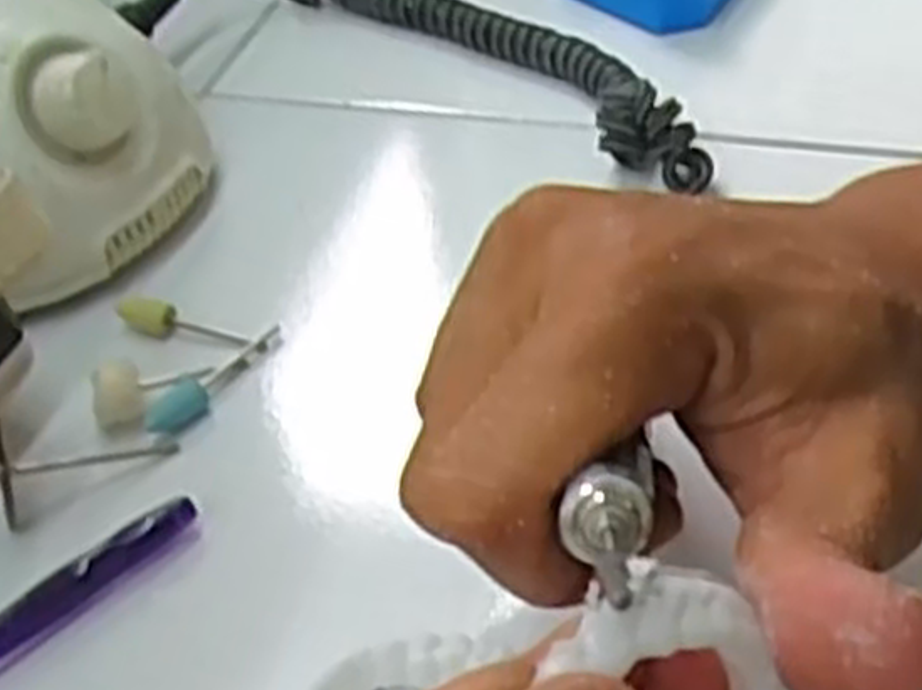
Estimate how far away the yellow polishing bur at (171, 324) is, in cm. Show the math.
Endpoints: (116, 310), (248, 341)
True size ≈ 4.1 cm
Size in pixels = √((248 − 116)² + (341 − 310)²) = 136 px
Focal length ≈ 1340 px
Depth = focal length × true size / size in pixels = 1340 × 4.1 / 136 = 40.4 cm
